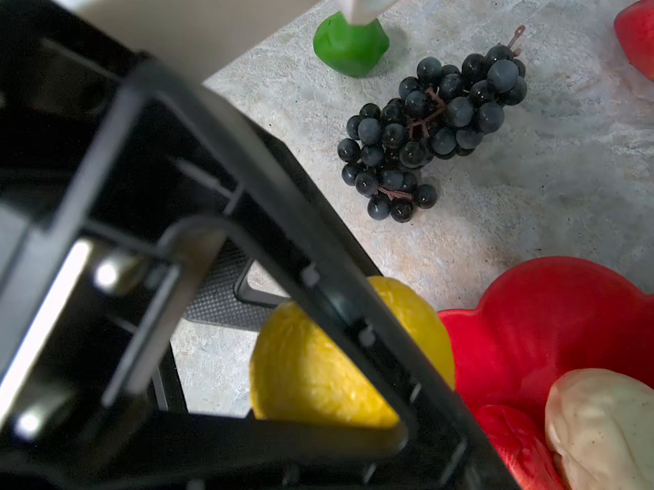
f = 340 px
1. What move in the plane perpendicular to the gripper's axis makes the tool tip face the yellow lemon @ (308, 385) head-on?
(A) left: 9mm; up: 28mm
(B) left: 9mm; down: 28mm
A
2. Which side would I find the red fruit bowl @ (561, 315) on relative to my fingers, left or right?
(A) left
(B) right
B
3. Range to the red fruit bowl?
(A) 209mm
(B) 939mm
(C) 98mm
(D) 442mm
A
